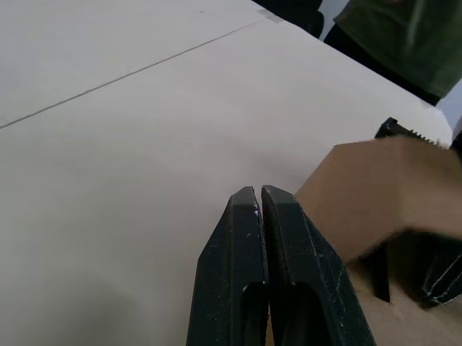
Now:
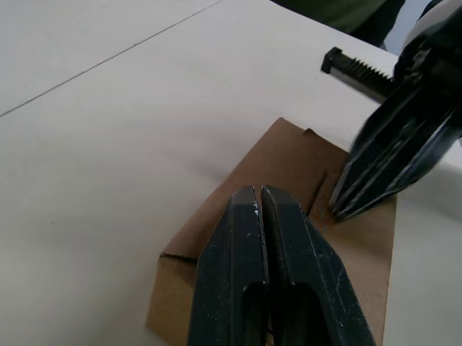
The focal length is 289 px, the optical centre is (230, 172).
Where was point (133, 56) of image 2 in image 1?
[177, 61]
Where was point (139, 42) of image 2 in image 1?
[183, 48]
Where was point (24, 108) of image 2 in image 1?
[76, 96]
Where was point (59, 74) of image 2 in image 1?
[108, 68]
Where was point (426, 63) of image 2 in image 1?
out of view
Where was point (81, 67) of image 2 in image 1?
[129, 64]
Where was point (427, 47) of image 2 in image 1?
out of view
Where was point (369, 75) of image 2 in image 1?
moved
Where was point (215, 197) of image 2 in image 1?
hidden
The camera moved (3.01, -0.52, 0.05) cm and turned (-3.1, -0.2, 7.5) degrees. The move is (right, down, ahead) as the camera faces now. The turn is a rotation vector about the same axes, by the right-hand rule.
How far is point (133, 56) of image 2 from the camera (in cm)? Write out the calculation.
Same point in image 1: (177, 61)
Lens distortion: small
With the camera's turn undone = (177, 61) rotated by (3.1, 0.2, -7.5) degrees = (162, 51)
Parallax in x = 162 - 133 = 29 px
Pixels from centre = 162 - 230 = -68 px
Depth = (focal length * move right - pixels from centre * move ahead) / parallax = (289 * 3.01 - (-68) * 0.05) / 29 = (869.89 - (-3.4)) / 29 = 873.29 / 29 = 30.1 cm
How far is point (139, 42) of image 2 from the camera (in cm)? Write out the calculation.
Same point in image 1: (183, 48)
Lens distortion: small
With the camera's turn undone = (183, 48) rotated by (3.1, 0.2, -7.5) degrees = (166, 37)
Parallax in x = 166 - 139 = 27 px
Pixels from centre = 166 - 230 = -64 px
Depth = (focal length * move right - pixels from centre * move ahead) / parallax = (289 * 3.01 - (-64) * 0.05) / 27 = (869.89 - (-3.2)) / 27 = 873.09 / 27 = 32.3 cm
